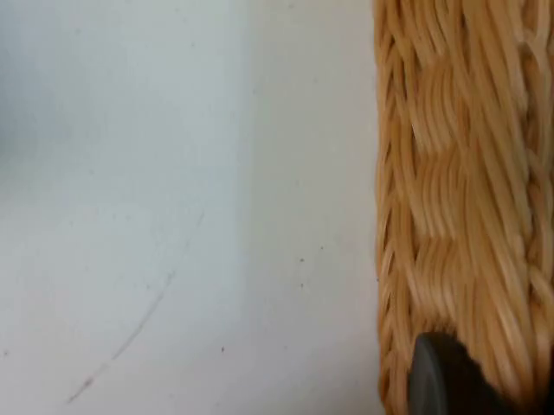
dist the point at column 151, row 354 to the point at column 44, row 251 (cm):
3.7
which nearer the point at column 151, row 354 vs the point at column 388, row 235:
point at column 151, row 354
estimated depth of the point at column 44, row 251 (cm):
12.6
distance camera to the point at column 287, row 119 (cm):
16.8
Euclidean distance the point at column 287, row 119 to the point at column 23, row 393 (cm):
10.4
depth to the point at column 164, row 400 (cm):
13.7
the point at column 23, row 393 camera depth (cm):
12.0
